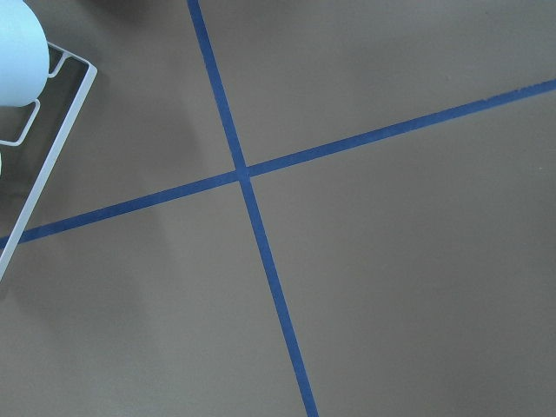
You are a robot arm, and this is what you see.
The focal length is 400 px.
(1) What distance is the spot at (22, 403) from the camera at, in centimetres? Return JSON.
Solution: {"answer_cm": 35.9}
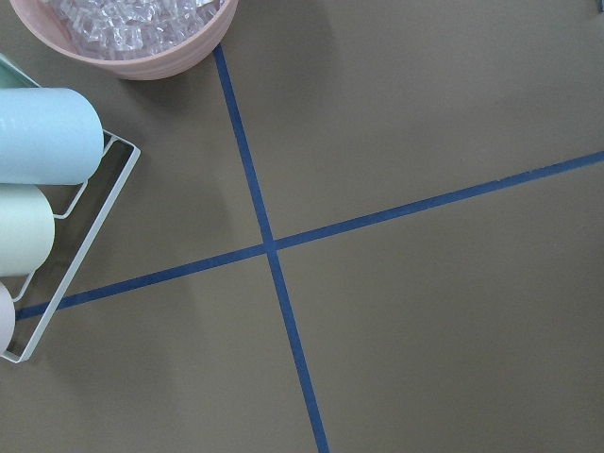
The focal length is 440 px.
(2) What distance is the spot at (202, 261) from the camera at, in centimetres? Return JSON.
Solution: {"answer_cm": 41.8}
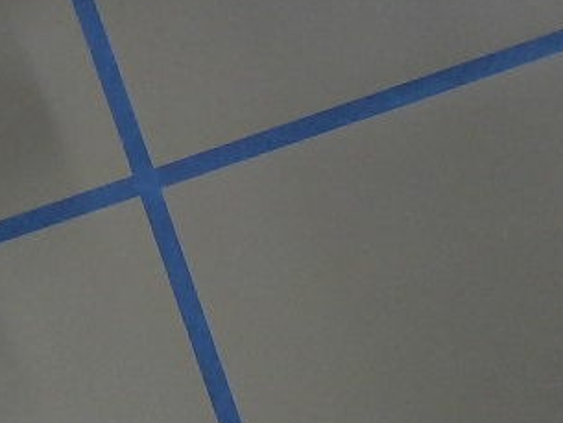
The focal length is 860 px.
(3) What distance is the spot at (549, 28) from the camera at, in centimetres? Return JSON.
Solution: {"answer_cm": 40.1}
